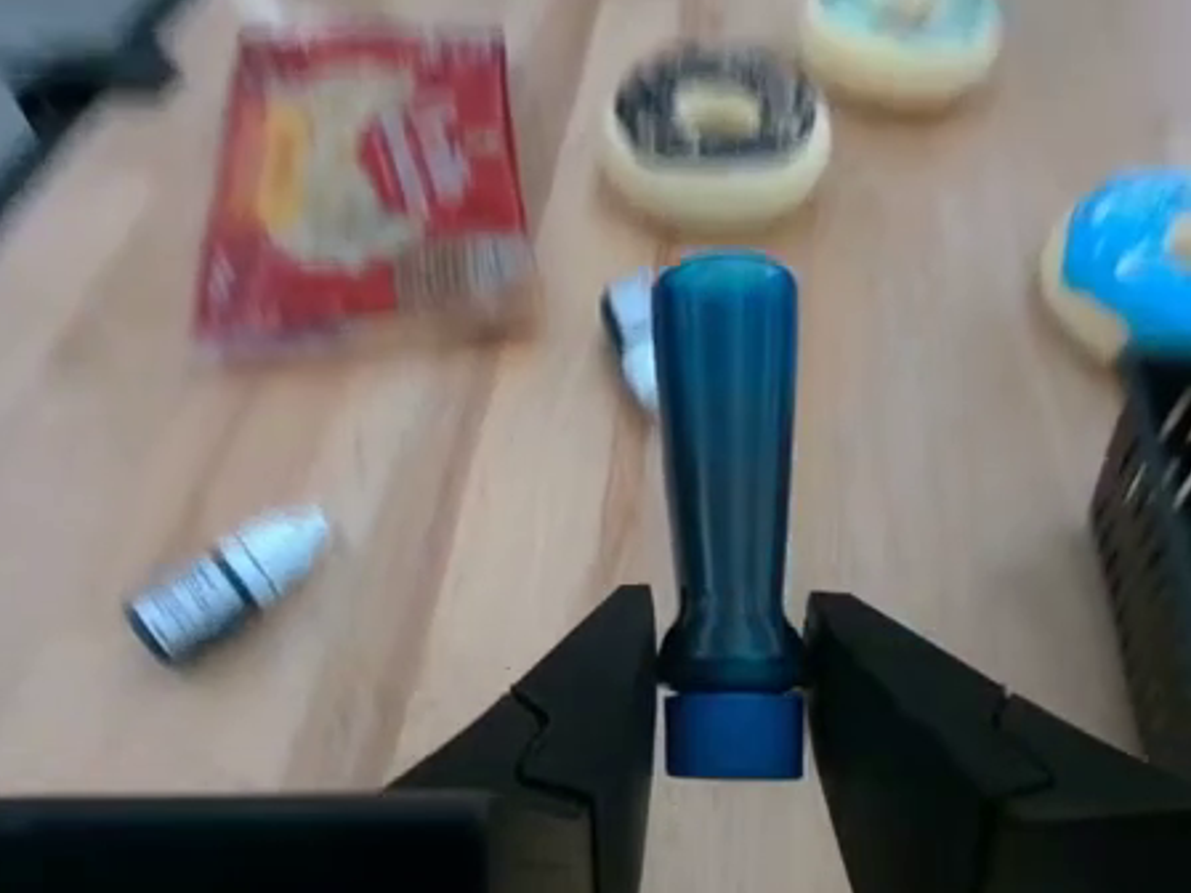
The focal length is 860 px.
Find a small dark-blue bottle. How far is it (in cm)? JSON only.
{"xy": [724, 426], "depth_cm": 10.0}
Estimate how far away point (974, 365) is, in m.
0.268
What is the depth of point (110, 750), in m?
0.196
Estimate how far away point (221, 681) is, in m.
0.206
